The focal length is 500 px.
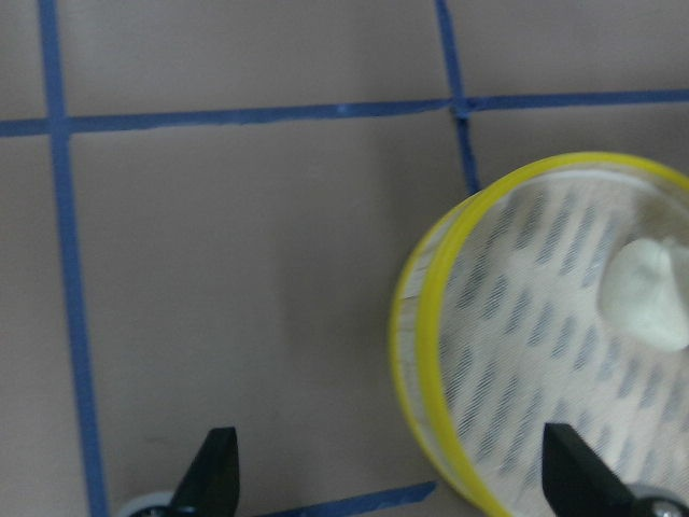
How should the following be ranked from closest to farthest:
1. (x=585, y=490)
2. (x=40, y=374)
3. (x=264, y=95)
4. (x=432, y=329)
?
(x=585, y=490)
(x=432, y=329)
(x=40, y=374)
(x=264, y=95)

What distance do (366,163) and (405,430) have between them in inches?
6.79

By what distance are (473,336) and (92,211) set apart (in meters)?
0.229

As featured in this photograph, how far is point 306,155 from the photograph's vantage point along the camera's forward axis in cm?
32.0

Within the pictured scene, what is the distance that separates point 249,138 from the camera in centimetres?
31.2

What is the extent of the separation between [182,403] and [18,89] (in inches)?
7.89

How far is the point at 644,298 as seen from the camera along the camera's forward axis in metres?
0.272

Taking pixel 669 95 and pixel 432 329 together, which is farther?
pixel 669 95

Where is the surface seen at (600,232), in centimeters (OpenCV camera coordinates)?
(14.7, -1.5, 30.0)

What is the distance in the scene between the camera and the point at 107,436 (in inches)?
10.96

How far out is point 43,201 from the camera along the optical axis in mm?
282

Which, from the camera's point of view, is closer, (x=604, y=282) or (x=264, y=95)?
(x=604, y=282)

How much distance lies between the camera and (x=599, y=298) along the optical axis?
0.981 ft

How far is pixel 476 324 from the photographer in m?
0.290

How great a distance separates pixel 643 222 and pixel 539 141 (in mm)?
96

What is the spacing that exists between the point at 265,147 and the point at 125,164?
82 millimetres

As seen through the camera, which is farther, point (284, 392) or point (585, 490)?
point (284, 392)

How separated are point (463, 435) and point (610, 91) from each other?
0.284 meters

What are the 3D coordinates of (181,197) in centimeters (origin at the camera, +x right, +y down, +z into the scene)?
(-10.2, -3.6, 30.0)

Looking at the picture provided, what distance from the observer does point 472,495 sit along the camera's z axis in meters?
0.240

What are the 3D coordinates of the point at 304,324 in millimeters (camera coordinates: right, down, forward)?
(-30, 41, 310)

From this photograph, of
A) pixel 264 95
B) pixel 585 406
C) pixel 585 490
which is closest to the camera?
pixel 585 490

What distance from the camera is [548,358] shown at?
0.967 feet
